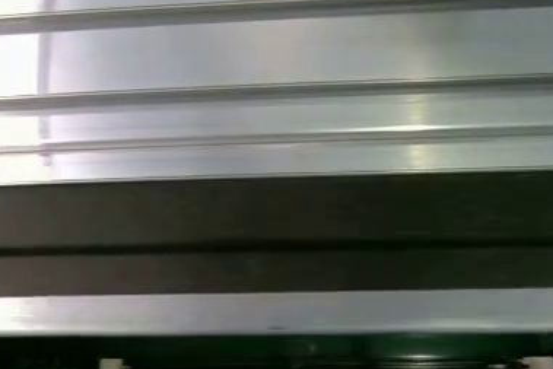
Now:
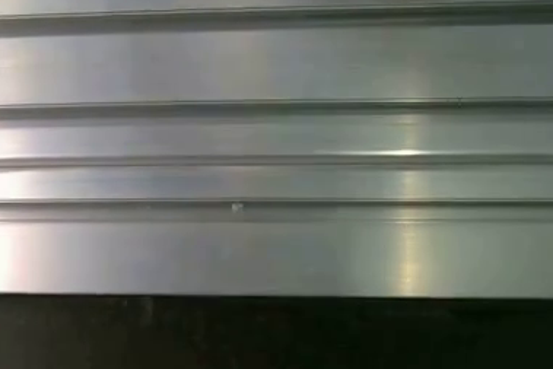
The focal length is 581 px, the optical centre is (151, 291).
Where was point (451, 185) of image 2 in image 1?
[498, 153]
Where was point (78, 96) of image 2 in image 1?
[149, 81]
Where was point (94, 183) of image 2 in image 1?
[166, 160]
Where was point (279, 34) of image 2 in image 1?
[335, 18]
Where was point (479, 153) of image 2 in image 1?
[523, 123]
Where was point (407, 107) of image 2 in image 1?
[455, 82]
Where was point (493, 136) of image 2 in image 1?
[536, 107]
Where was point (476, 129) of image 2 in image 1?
[520, 100]
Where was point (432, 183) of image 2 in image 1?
[481, 151]
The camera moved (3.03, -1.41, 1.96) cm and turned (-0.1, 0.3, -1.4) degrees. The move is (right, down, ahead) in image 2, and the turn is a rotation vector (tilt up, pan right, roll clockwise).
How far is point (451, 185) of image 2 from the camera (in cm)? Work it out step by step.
Same point in image 1: (498, 153)
Lens distortion: small
With the camera's turn undone = (498, 153) rotated by (0.1, -0.3, 1.4) degrees = (497, 161)
Shift in x = 497 − 451 = 46 px
Pixels from centre = 497 − 151 = 346 px
Depth = (focal length × move right − pixels from centre × move ahead) ÷ shift = (581 × 3.03 − 346 × 1.96) ÷ 46 = (1760.43 − 678.16) ÷ 46 = 1082.27 ÷ 46 = 23.5 cm
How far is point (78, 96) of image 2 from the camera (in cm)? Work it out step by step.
Same point in image 1: (149, 81)
Lens distortion: small
With the camera's turn undone = (149, 81) rotated by (0.1, -0.3, 1.4) degrees = (151, 80)
Shift in x = 151 − 78 = 73 px
Pixels from centre = 151 − 151 = 0 px
Depth = (focal length × move right − pixels from centre × move ahead) ÷ shift = (581 × 3.03 − 0 × 1.96) ÷ 73 = (1760.43 − 0) ÷ 73 = 1760.43 ÷ 73 = 24.1 cm
